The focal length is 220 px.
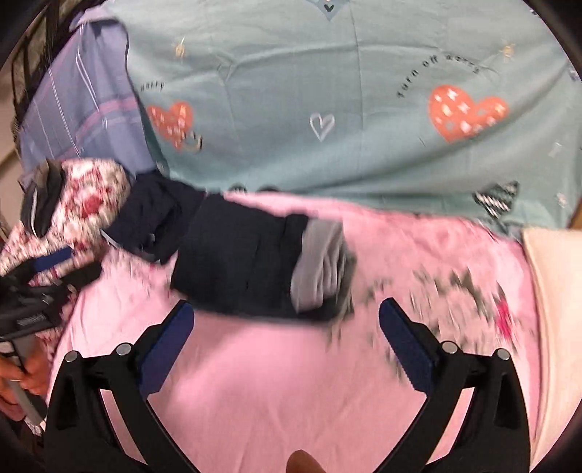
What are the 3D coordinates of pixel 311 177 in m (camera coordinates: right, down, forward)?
(0.042, -0.119, 0.411)

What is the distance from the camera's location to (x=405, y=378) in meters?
0.211

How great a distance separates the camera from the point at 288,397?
23.4 centimetres

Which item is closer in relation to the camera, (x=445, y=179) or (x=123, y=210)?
(x=445, y=179)

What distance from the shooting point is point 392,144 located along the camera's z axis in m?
0.326

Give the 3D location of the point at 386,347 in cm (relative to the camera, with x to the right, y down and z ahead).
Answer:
(12.5, 13.7, 24.3)

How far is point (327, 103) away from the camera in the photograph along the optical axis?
31.2cm

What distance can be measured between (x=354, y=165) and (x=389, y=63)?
0.658ft

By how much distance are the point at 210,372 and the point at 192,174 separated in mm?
446

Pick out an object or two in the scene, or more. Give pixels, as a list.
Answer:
- cream cloth (553, 291)

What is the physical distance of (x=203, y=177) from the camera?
0.502 m

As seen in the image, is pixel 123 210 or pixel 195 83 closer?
pixel 195 83

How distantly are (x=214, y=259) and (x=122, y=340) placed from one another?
0.248 meters

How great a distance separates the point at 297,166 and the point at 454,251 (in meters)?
0.326

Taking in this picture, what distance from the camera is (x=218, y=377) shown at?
259 mm

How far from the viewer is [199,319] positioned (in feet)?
1.056

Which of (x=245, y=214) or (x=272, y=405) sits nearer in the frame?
(x=272, y=405)

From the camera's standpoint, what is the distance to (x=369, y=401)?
20.3cm
